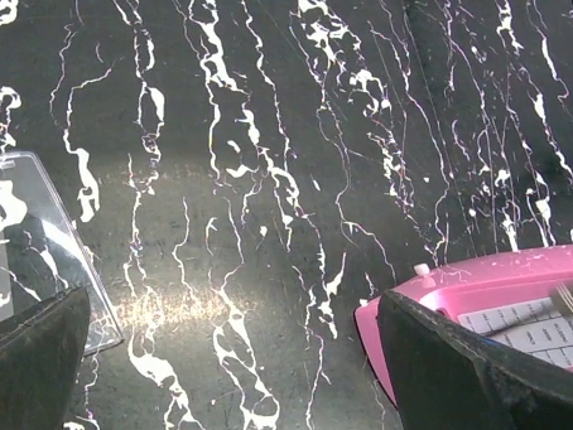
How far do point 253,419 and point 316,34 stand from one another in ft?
1.039

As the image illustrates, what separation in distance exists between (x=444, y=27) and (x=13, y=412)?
0.505 m

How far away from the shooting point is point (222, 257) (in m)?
0.340

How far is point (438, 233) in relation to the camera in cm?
41.3

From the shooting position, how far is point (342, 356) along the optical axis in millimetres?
348

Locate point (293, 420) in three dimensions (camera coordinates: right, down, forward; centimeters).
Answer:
(0.5, 13.5, 32.0)

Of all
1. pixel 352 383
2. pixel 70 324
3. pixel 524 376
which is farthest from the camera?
pixel 352 383

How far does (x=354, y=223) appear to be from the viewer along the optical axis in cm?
38.7

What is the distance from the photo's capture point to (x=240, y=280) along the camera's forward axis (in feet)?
1.112

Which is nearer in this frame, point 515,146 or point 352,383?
point 352,383

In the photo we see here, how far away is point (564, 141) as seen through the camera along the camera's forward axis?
0.505 meters

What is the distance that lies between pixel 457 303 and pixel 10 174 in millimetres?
291

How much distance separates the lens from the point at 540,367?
9.3cm

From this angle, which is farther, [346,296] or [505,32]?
[505,32]

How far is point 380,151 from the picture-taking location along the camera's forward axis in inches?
16.53

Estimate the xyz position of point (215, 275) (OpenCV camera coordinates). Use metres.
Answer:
(-0.049, 0.041, 0.333)

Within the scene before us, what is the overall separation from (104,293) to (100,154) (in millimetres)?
97
